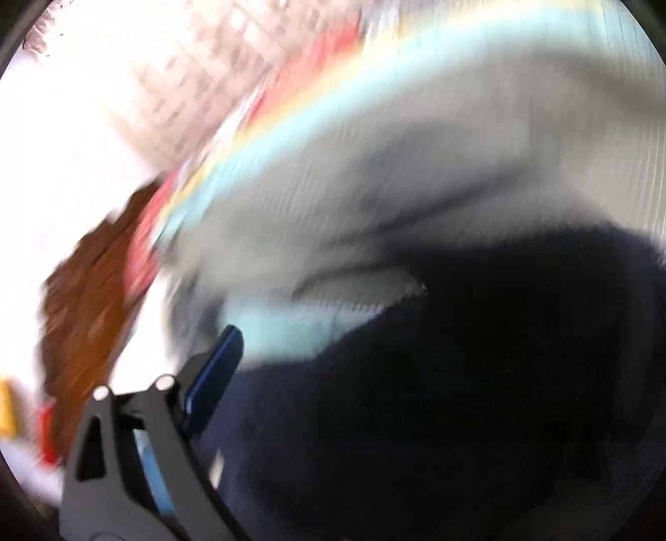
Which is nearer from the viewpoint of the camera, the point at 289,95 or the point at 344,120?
the point at 344,120

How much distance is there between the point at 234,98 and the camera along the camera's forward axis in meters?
0.824

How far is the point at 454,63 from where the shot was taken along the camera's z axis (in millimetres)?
168

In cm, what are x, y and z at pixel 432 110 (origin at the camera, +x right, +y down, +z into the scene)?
(9.1, -14.8, 20.1)

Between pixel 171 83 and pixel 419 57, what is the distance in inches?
43.94

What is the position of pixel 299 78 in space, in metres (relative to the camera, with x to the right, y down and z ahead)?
(-0.061, -0.315, 0.347)

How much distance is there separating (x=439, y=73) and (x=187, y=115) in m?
1.142

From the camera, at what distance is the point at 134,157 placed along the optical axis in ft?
3.269

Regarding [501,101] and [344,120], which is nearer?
[501,101]

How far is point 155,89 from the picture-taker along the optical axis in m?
0.730

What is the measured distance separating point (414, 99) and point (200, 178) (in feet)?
1.574

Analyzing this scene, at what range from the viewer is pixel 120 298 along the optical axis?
87.5 cm

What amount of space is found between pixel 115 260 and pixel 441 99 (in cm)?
133.3

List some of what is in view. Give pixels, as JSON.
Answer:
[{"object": "brown headboard", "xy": [83, 300]}]

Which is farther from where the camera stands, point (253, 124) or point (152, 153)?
point (152, 153)

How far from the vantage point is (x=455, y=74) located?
0.579 ft

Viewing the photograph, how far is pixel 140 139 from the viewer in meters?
0.926

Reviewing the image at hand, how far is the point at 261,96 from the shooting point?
0.415 meters
